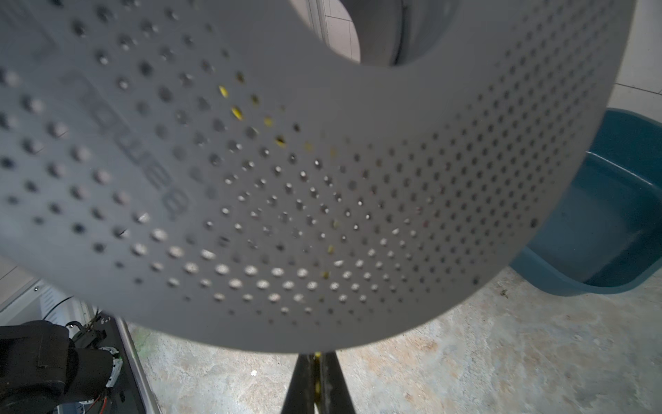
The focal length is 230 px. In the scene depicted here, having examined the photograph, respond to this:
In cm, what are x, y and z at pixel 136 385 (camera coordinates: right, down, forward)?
(-29.0, 24.7, 31.6)

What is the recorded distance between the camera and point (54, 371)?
10.01 inches

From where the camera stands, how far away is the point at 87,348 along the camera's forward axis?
0.343 m

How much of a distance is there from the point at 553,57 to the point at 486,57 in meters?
0.026

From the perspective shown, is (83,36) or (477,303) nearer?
(83,36)

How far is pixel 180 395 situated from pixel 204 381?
0.037 m

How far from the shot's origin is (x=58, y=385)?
0.254 metres

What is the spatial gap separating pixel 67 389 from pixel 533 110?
50.8 cm

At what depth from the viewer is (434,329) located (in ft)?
0.987

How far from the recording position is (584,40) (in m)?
0.082

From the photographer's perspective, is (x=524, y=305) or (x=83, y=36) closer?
(x=83, y=36)

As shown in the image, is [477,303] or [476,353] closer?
[476,353]

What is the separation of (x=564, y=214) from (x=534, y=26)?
0.385 m

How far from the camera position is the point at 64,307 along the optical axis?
1.332 ft

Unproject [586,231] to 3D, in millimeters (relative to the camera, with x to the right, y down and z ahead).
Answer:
(340, 31, 331)

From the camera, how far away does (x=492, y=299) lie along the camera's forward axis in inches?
12.15

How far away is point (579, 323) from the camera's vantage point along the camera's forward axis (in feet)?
0.928
